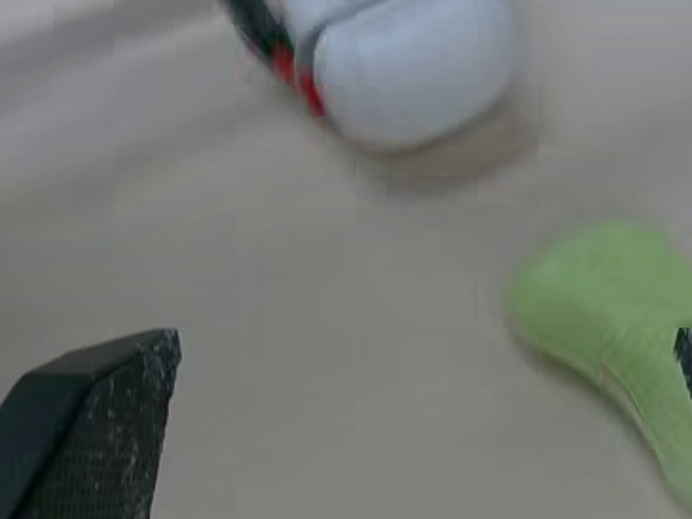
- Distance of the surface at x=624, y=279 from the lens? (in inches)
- Its depth is about 7.1 in.
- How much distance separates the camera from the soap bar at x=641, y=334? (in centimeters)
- Estimated at 16.6 cm.
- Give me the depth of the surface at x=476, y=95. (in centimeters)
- 23.2 cm.
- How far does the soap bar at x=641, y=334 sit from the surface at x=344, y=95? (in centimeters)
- 11.6 cm or so.
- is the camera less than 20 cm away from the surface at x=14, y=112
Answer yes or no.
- no
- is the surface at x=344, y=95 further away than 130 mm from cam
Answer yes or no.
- yes
